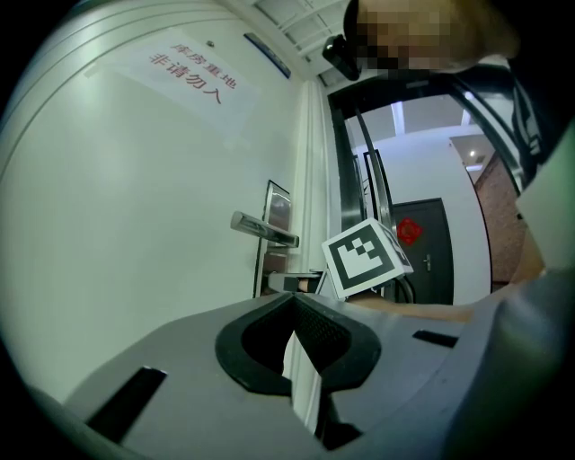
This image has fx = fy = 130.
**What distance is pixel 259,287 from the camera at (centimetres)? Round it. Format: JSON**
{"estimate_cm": 23}

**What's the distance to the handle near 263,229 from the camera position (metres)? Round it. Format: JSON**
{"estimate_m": 0.18}

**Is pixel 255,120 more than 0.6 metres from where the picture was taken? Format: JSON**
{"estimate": false}

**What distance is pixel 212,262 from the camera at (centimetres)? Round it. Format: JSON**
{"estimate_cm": 18}

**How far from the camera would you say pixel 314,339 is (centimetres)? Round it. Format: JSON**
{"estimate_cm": 8}

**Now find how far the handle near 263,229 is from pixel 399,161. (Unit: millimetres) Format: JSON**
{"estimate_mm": 4727}

